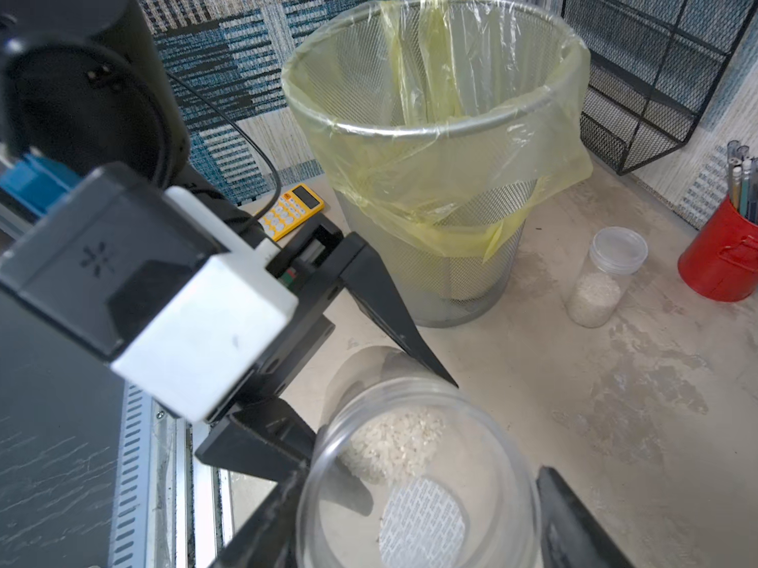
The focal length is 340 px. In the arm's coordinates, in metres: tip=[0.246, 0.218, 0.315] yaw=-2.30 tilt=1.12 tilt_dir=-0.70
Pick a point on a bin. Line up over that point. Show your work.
Bin: at (463, 264)
Spot straight below the gripper: (423, 507)
Error right in the picture ~ 0.036 m
Error up in the picture ~ 0.235 m
Picture right, in the arm's axes = (cos(yaw), sin(yaw)) = (cos(-2.30), sin(-2.30)) = (-0.666, -0.746)
Picture up, in the arm's axes = (-sin(yaw), cos(yaw)) = (0.746, -0.666)
Move = error right * picture right + error up * picture up = 0.036 * (-0.666, -0.746) + 0.235 * (0.746, -0.666) = (0.151, -0.183) m
New position = tip + move = (0.246, 0.218) + (0.151, -0.183) = (0.397, 0.035) m
Distance to move = sqrt(0.151**2 + (-0.183)**2) = 0.237 m
Lined up to begin with (within 0.02 m)? 0.237 >= 0.02, so no
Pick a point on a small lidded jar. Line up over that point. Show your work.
Small lidded jar: at (602, 275)
Spot straight below the gripper: (423, 507)
Error right in the picture ~ 0.194 m
Error up in the picture ~ 0.240 m
Picture right, in the arm's axes = (cos(yaw), sin(yaw)) = (cos(-2.30), sin(-2.30)) = (-0.666, -0.746)
Picture up, in the arm's axes = (-sin(yaw), cos(yaw)) = (0.746, -0.666)
Move = error right * picture right + error up * picture up = 0.194 * (-0.666, -0.746) + 0.240 * (0.746, -0.666) = (0.050, -0.305) m
New position = tip + move = (0.246, 0.218) + (0.050, -0.305) = (0.296, -0.087) m
Distance to move = sqrt(0.050**2 + (-0.305)**2) = 0.309 m
Lined up to begin with (within 0.02 m)? 0.309 >= 0.02, so no
